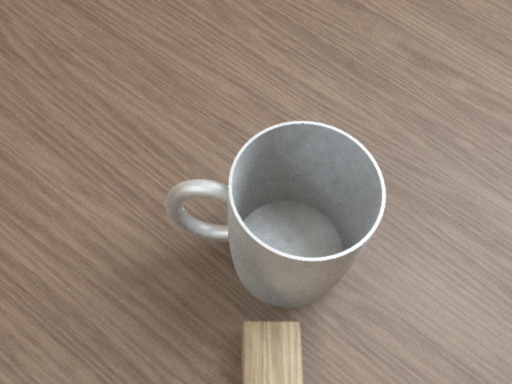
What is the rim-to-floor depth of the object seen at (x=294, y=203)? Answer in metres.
0.085
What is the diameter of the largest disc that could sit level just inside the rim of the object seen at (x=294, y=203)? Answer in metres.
0.077
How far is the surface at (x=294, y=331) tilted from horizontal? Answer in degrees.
0
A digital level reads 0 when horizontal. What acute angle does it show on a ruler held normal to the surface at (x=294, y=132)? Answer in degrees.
0
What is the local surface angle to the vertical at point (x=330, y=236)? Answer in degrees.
90
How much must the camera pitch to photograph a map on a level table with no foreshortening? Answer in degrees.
28
